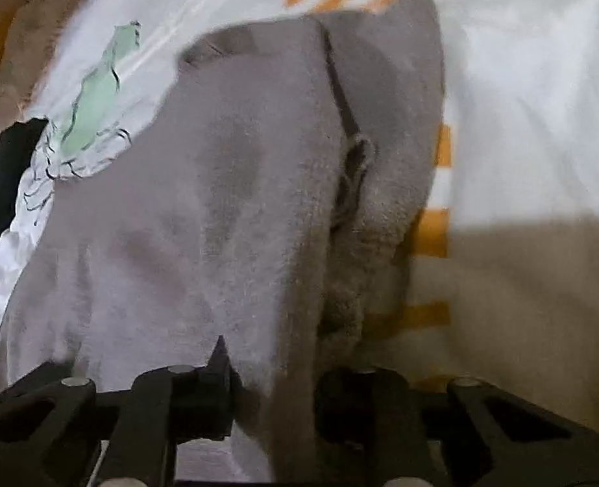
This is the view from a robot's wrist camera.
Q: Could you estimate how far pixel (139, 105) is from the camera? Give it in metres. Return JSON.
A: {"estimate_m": 0.358}
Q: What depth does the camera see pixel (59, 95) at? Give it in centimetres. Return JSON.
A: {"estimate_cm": 67.3}
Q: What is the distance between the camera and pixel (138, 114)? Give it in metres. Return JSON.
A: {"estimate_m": 0.353}
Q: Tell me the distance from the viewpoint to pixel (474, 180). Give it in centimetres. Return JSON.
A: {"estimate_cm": 13.4}
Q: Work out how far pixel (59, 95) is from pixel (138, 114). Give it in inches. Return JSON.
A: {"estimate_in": 16.9}
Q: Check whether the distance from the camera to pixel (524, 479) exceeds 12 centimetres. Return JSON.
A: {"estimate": false}
